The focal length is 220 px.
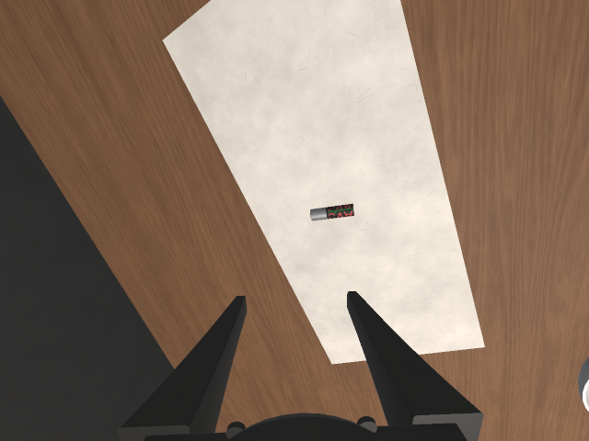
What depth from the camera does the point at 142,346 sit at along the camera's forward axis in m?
0.527

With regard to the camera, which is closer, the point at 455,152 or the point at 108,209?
the point at 455,152

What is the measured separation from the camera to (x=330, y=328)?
0.341 meters

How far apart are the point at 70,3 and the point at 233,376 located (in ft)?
1.935

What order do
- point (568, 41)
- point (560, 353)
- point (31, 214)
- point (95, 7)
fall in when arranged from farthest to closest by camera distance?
point (31, 214) > point (560, 353) > point (95, 7) > point (568, 41)

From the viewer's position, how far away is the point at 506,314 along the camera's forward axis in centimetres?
27.6

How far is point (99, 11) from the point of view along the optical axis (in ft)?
0.777

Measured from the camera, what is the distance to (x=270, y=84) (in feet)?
0.757

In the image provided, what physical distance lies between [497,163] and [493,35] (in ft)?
0.355

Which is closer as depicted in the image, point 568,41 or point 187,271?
point 568,41

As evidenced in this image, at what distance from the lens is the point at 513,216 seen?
233 millimetres

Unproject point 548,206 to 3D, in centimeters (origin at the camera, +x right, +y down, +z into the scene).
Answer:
(25.4, -1.4, 22.3)

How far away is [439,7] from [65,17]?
381 mm

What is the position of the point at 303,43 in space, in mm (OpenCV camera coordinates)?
(8, -169, 212)

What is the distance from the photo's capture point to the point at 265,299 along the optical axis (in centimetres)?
34.6

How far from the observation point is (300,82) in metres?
0.225

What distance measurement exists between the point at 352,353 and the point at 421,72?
37.7cm
